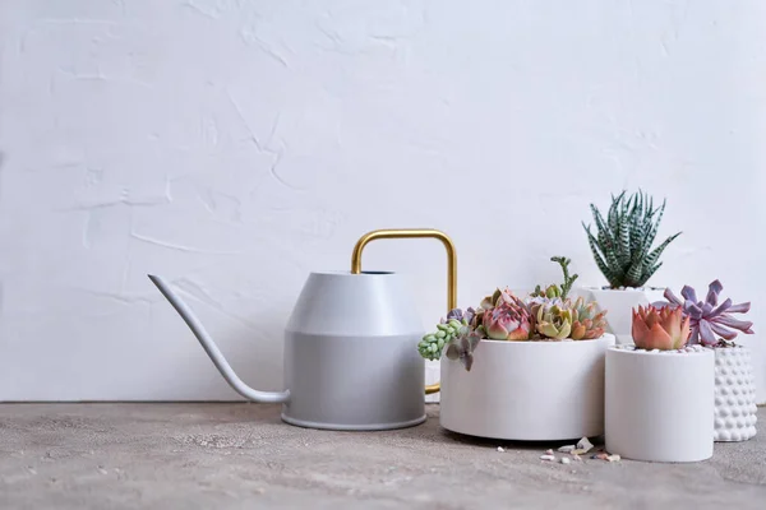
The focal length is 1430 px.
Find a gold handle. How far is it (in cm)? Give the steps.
Location: (415, 236)
Edges: (391, 230), (439, 388)
Size in the image = √((439 − 391)² + (388 − 230)²) = 165 px
Actual size ≈ 16.5 cm
Distance from the camera = focal length × actual size / size in the image = 1430 × 16.5 / 165 = 143.0 cm
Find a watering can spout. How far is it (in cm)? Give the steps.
Location: (215, 349)
Edges: (148, 276), (264, 402)
Size in the image = √((264 − 148)² + (402 − 276)²) = 171 px
Actual size ≈ 15.7 cm
Distance from the camera = focal length × actual size / size in the image = 1430 × 15.7 / 171 = 131.3 cm
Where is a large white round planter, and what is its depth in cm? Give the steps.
Location: (527, 390)
Edges: (442, 398), (603, 383)
Size in the image = √((603 − 442)² + (398 − 383)²) = 162 px
Actual size ≈ 14.0 cm
Distance from the camera = focal length × actual size / size in the image = 1430 × 14.0 / 162 = 123.6 cm
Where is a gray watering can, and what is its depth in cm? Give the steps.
Location: (346, 347)
Edges: (224, 378), (453, 306)
Size in the image = √((453 − 224)² + (378 − 306)²) = 240 px
Actual size ≈ 22.2 cm
Distance from the camera = focal length × actual size / size in the image = 1430 × 22.2 / 240 = 132.3 cm
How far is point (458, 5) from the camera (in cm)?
150.4
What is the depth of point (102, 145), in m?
1.459
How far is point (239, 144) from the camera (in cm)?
147.4
